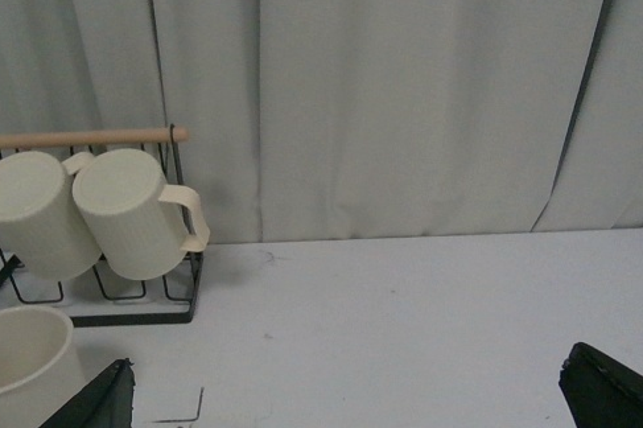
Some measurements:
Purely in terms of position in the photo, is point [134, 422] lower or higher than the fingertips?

Lower

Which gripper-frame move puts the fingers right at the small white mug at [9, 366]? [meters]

left: 0.221, down: 0.214, forward: 0.226

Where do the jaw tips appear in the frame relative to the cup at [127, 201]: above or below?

Below

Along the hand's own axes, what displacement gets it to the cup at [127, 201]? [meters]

left: 0.134, down: 0.110, forward: 0.303

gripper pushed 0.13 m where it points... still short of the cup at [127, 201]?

Yes

